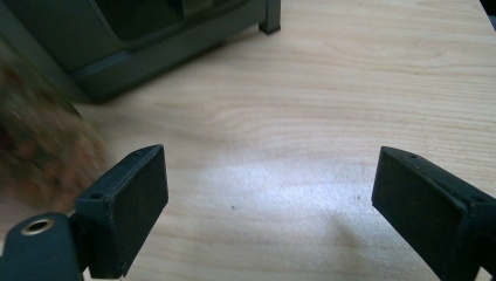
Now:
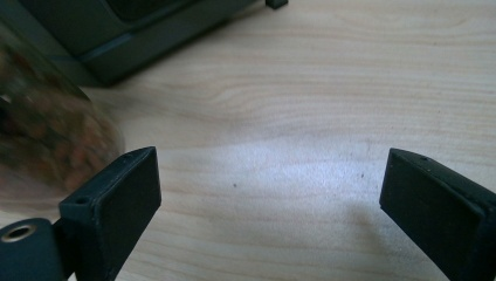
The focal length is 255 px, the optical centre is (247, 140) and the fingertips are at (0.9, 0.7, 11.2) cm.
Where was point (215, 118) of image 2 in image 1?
[212, 139]
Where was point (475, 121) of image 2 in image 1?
[458, 145]
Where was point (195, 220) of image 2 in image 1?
[192, 244]
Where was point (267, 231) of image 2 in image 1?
[267, 255]
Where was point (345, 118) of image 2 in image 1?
[340, 141]
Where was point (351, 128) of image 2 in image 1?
[345, 150]
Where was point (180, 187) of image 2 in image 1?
[176, 210]
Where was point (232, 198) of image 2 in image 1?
[230, 221]
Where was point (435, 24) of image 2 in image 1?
[416, 55]
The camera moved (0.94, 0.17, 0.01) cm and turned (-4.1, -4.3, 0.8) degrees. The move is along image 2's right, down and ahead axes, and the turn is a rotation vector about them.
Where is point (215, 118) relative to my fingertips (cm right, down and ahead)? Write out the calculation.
In image 1: (212, 139)
Lens distortion: small
Corrected for the turn = (212, 139) rotated by (4.1, 4.3, -0.8) degrees = (231, 121)
Shift in x = 231 - 215 = 16 px
Pixels from centre = 231 - 247 = -16 px
Depth = (focal length · move right - pixels from centre · move ahead) / shift = (255 · 0.94 - (-16) · 0.01) / 16 = (239.7 - (-0.16)) / 16 = 239.86 / 16 = 15.0 cm
Right of the camera = (x - centre x) · depth / focal length = (215 - 247) · 15.0 / 255 = -1.9 cm
Down from the camera = (y - centre y) · depth / focal length = (118 - 140) · 15.0 / 255 = -1.3 cm
Offset = (right, down, depth) - fingertips = (-1.9, -1.3, 15.0) - (0.9, 0.7, 11.2) = (-2.8, -2.0, 3.8) cm
Is that point where the fingertips would close? no
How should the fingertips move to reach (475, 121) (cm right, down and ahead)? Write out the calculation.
In image 1: (458, 145)
Lens distortion: small
Corrected for the turn = (458, 145) rotated by (4.1, 4.3, -0.8) degrees = (493, 123)
Shift in x = 493 - 475 = 18 px
Pixels from centre = 493 - 247 = 246 px
Depth = (focal length · move right - pixels from centre · move ahead) / shift = (255 · 0.94 - 246 · 0.01) / 18 = (239.7 - 2.46) / 18 = 237.24 / 18 = 13.2 cm
Right of the camera = (x - centre x) · depth / focal length = (475 - 247) · 13.2 / 255 = 11.8 cm
Down from the camera = (y - centre y) · depth / focal length = (121 - 140) · 13.2 / 255 = -1.0 cm
Offset = (right, down, depth) - fingertips = (11.8, -1.0, 13.2) - (0.9, 0.7, 11.2) = (10.9, -1.7, 2.0) cm
Is that point where the fingertips would close? no
